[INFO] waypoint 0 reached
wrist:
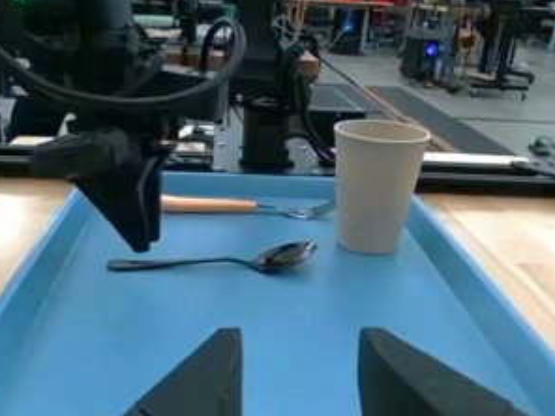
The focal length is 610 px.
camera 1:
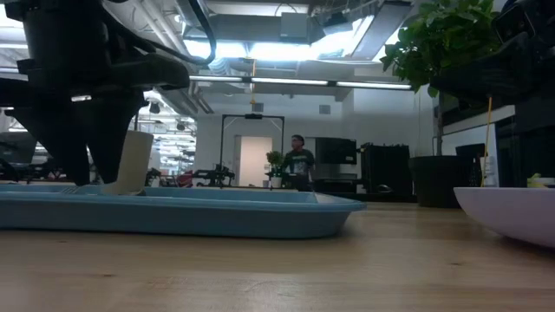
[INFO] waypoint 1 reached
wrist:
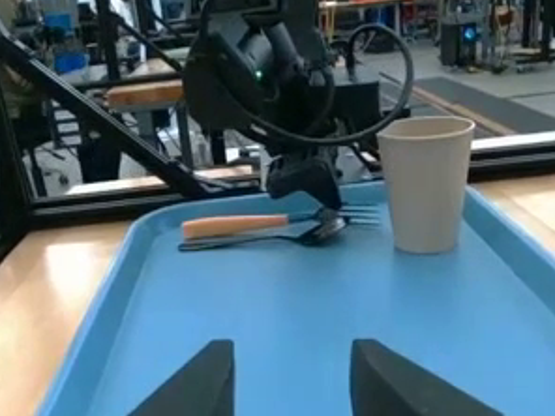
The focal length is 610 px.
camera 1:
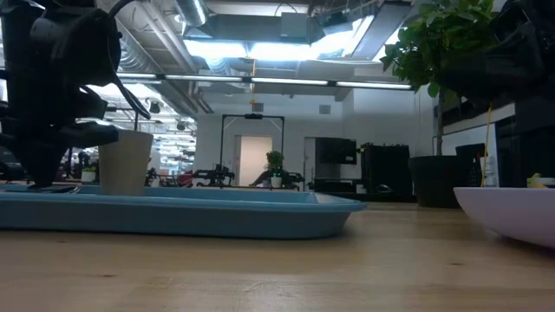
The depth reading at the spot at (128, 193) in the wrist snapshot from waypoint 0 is 418 mm.
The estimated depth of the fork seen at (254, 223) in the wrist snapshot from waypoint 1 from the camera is 600 mm.
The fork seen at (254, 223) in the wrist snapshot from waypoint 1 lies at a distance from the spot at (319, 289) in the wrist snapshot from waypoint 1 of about 133 mm.
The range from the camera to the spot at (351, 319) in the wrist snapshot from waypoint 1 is 441 mm.
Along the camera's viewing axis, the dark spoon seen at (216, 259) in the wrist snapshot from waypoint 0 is 508 mm out.
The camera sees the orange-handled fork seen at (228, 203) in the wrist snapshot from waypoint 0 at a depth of 610 mm.
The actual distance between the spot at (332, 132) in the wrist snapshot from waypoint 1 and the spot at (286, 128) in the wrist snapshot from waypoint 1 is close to 45 mm.
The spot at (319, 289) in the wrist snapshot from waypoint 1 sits 490 mm from the camera.
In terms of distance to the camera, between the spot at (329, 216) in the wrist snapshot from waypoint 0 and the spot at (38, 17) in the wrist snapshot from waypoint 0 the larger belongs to the spot at (329, 216) in the wrist snapshot from waypoint 0.
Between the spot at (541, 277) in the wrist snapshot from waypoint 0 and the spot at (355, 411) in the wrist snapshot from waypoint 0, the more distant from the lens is the spot at (541, 277) in the wrist snapshot from waypoint 0.
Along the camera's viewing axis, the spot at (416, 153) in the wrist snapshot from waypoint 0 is 505 mm out.
